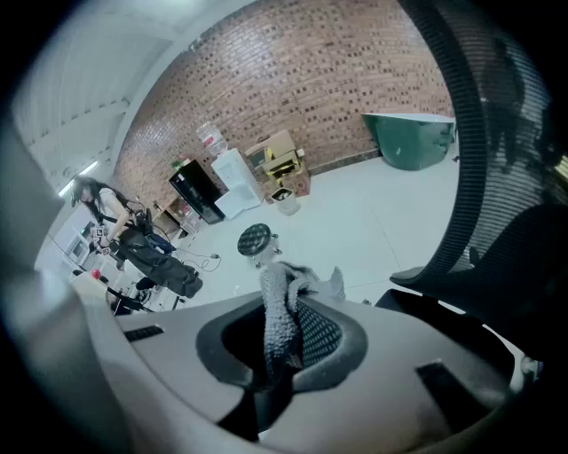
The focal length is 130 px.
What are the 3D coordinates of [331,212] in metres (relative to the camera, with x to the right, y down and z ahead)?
(0.442, -0.125, 1.234)

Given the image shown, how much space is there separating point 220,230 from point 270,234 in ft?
3.587

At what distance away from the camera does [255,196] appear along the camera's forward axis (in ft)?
5.859

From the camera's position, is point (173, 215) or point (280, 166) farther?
point (173, 215)

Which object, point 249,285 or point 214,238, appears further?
point 214,238

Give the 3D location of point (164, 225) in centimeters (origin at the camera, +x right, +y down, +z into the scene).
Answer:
(-269.5, 0.5, 240.6)

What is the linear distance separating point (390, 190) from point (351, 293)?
1059 millimetres

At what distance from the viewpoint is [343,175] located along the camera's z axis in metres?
1.578

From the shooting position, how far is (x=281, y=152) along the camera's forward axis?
4.486 ft

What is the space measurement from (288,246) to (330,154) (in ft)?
4.375

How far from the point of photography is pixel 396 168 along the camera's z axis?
1244mm

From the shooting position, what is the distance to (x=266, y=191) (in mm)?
1699

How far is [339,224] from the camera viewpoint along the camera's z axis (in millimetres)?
1103

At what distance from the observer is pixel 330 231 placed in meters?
1.093

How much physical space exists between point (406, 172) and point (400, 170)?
0.074 m

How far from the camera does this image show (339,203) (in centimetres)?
127.0

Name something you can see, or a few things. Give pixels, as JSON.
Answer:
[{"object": "grey knitted cloth", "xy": [284, 306]}, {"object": "armrest", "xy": [417, 276]}]

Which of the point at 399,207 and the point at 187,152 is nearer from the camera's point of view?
the point at 399,207
